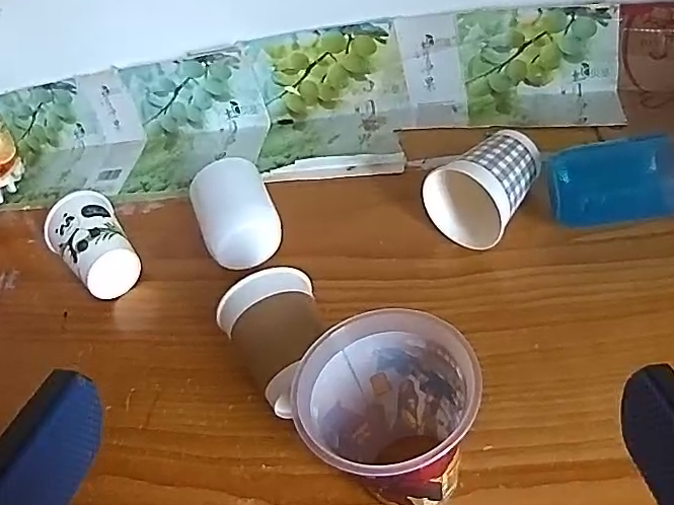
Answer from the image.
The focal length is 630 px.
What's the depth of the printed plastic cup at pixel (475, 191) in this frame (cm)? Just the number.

46.6

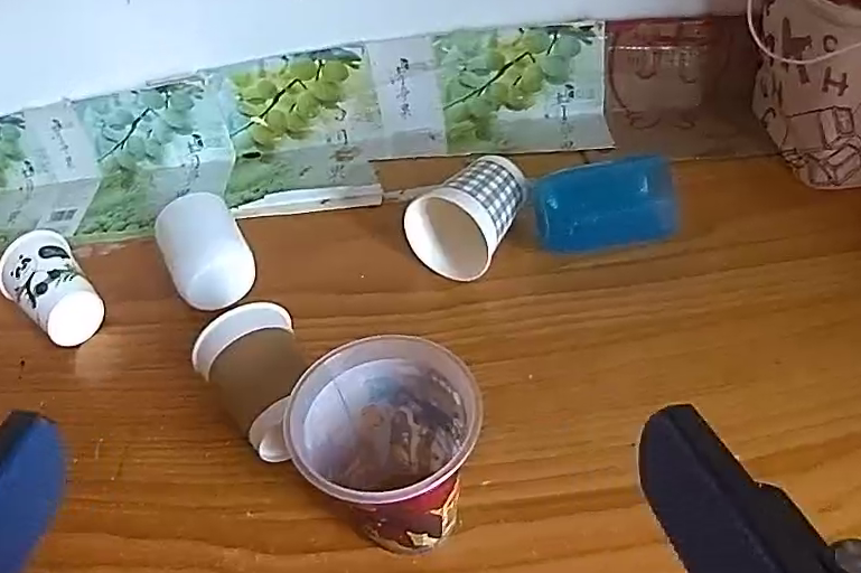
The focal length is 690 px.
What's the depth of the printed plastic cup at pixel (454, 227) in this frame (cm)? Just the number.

50.4

